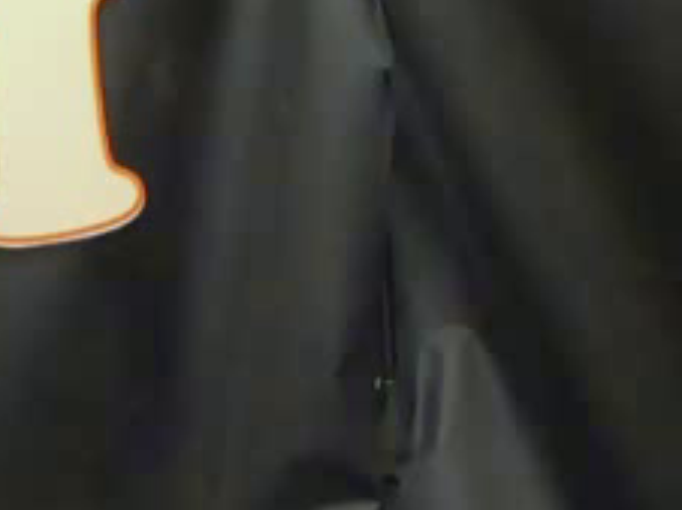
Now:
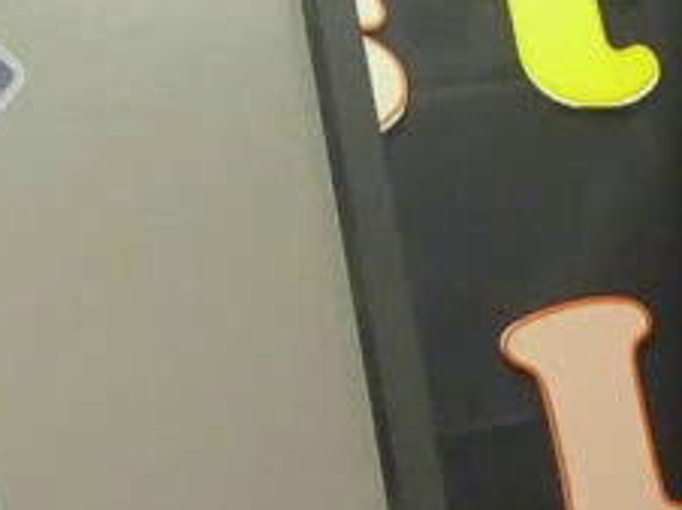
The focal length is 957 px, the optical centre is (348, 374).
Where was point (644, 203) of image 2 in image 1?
out of view
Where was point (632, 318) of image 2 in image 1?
out of view
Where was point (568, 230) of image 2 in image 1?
out of view
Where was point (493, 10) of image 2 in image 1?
out of view
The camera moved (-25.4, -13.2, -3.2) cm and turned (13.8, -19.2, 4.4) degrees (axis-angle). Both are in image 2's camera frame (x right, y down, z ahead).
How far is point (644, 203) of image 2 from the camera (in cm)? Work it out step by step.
Same point in image 1: out of view, so can't triangulate
Depth ≈ 97.7 cm
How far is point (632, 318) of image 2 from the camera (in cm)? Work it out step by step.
Same point in image 1: out of view, so can't triangulate
Depth ≈ 95.2 cm
